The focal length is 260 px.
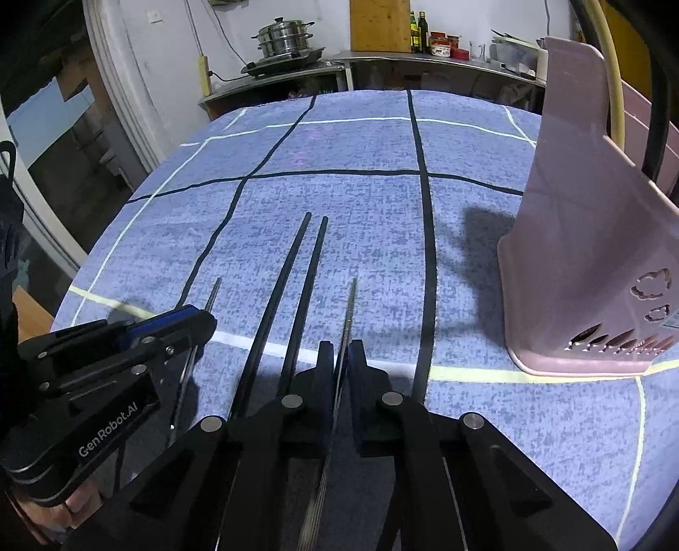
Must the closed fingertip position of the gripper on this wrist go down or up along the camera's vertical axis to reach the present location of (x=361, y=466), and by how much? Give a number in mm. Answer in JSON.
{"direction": "down", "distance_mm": 42}

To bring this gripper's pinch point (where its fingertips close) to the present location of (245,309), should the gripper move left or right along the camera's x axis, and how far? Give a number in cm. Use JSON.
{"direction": "left", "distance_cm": 5.6}

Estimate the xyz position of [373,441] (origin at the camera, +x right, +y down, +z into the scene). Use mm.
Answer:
(11, 45, 66)

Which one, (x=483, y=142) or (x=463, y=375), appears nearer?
(x=463, y=375)

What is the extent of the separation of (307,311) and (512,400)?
0.386 ft

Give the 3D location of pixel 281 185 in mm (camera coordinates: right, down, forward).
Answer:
(-50, -88, 216)

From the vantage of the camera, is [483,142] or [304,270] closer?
[304,270]

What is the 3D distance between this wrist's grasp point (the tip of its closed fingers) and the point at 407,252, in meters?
0.07

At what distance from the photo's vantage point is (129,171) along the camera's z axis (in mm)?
1300

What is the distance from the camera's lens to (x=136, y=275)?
185 mm

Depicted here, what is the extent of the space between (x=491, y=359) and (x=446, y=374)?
0.03 m

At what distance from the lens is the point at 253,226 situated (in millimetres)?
192

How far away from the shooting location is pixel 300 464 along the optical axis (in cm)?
9.7

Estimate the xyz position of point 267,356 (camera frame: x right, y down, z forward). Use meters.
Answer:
(-0.036, 0.037, 0.130)

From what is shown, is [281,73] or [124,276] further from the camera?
[281,73]

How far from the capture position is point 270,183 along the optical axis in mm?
221

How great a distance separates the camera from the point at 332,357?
107 millimetres

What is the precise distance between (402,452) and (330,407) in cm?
2.8

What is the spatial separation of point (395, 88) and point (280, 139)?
3.905 ft

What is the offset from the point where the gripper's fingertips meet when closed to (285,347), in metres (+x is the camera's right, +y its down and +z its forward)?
(-0.028, -0.004, 0.002)

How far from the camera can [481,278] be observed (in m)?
0.14

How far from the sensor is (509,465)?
47 mm

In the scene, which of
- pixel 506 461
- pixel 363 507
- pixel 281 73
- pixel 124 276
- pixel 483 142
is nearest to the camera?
pixel 506 461

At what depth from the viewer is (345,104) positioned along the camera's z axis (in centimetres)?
33.7

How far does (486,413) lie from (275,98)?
1.41 meters

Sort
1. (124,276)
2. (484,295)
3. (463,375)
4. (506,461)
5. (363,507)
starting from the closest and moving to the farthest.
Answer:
1. (506,461)
2. (363,507)
3. (463,375)
4. (484,295)
5. (124,276)

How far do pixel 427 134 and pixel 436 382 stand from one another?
26.0cm
